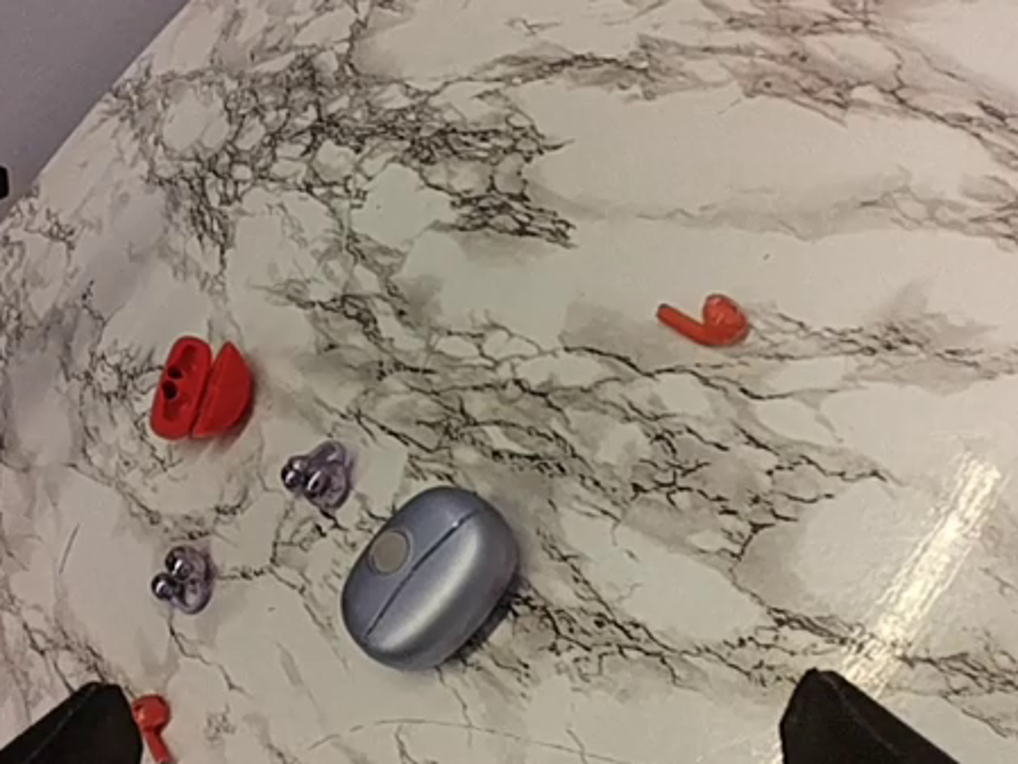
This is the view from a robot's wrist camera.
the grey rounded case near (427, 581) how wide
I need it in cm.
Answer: about 6.1 cm
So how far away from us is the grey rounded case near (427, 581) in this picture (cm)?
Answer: about 23.2 cm
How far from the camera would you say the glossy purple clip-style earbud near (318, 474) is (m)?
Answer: about 0.303 m
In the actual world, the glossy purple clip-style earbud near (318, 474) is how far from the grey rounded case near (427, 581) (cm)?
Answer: about 8.7 cm
